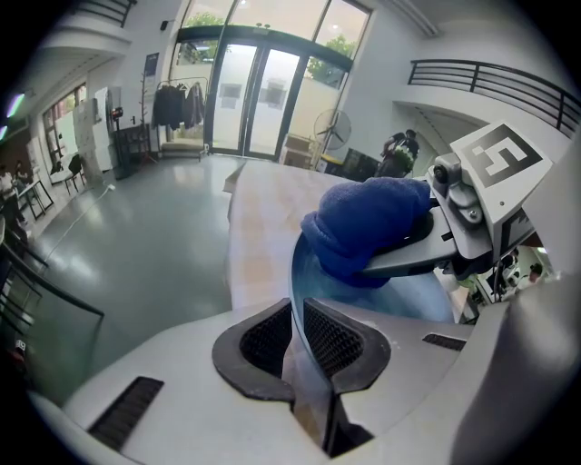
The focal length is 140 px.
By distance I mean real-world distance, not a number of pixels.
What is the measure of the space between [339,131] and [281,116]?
1.213 metres

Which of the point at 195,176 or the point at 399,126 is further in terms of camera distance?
the point at 399,126

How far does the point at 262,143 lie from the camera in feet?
8.683

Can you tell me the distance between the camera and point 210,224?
1139mm

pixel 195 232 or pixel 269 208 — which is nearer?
pixel 269 208

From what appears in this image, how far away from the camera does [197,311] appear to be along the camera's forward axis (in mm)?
633

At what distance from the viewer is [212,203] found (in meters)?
1.355

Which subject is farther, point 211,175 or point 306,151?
point 306,151

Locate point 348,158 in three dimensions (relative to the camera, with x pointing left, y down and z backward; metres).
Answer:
(-1.054, -1.440, -2.439)

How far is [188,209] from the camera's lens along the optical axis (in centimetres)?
119.1

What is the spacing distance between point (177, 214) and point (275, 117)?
2.598m

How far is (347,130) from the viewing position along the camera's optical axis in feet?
7.447

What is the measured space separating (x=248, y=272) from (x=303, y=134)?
3.349 metres

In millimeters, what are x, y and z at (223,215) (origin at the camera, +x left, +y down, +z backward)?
(702, -156, -1277)

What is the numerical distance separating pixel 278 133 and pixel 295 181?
2.955 metres

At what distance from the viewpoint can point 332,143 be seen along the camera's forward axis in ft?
8.021

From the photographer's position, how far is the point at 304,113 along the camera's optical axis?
2369 mm
